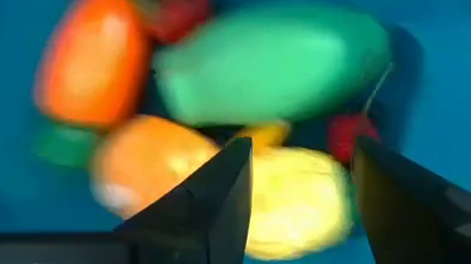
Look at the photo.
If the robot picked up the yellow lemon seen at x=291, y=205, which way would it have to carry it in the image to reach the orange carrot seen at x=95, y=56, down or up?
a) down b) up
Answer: b) up
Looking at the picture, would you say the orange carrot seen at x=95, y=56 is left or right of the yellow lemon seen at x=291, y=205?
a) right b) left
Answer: b) left
